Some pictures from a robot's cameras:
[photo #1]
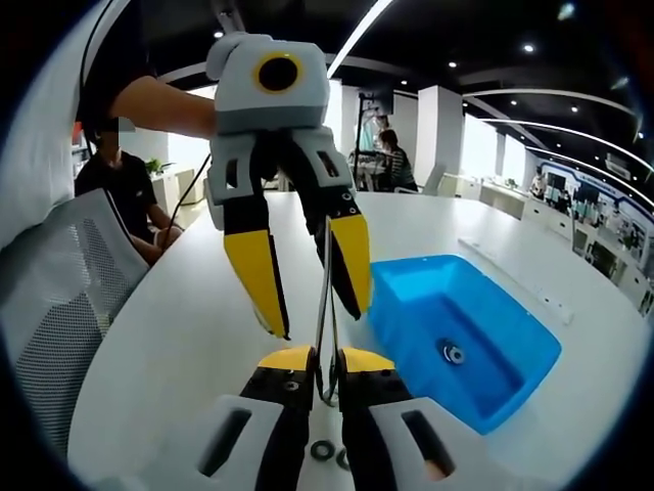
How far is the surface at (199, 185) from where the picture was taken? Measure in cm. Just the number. 363.6
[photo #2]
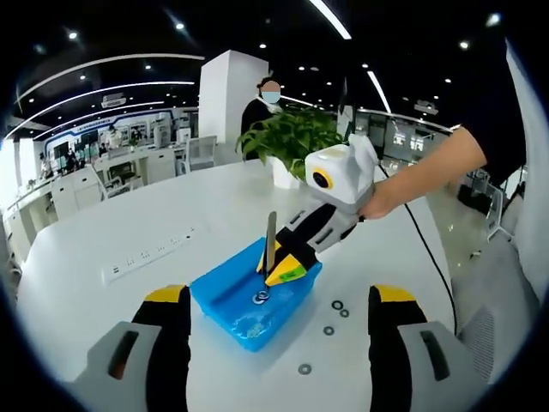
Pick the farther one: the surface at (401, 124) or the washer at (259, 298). surface at (401, 124)
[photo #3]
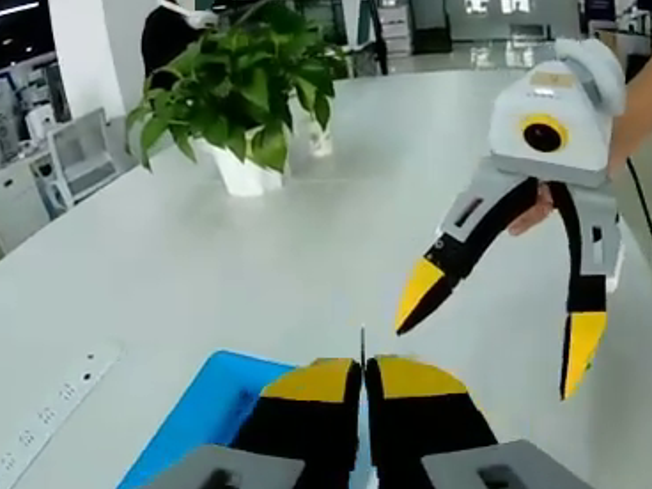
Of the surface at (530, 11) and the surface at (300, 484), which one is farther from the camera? surface at (530, 11)
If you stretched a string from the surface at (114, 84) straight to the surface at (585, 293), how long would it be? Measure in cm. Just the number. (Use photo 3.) 321.1
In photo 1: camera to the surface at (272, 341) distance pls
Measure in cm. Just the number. 17.1
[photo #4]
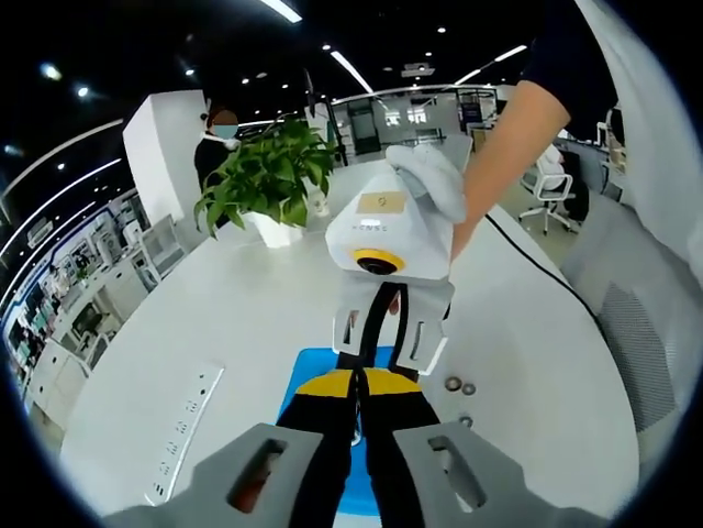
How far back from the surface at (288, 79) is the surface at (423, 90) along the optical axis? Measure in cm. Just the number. 102.7
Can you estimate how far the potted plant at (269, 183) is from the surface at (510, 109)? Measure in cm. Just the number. 47.7
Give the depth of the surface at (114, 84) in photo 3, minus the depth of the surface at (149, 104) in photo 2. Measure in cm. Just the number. -153.6
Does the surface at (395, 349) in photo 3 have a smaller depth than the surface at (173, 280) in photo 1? No.
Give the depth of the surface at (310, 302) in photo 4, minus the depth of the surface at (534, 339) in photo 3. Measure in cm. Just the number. 9.7
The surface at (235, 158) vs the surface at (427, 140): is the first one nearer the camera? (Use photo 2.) Yes.
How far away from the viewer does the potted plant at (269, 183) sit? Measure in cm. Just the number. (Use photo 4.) 47.7
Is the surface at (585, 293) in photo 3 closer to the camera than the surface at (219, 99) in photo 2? Yes.
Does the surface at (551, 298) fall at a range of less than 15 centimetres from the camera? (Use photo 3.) No.
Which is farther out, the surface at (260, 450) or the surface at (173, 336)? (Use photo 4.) surface at (173, 336)
